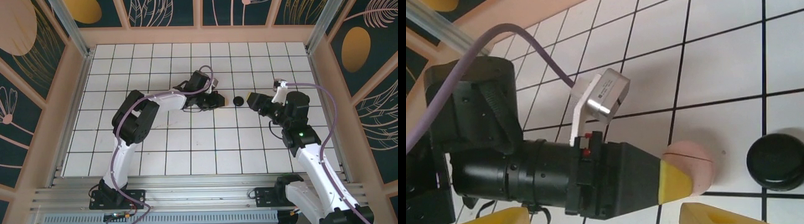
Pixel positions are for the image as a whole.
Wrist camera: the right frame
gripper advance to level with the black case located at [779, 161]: 15.0 centimetres.
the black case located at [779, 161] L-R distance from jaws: 14.7 centimetres to the right.
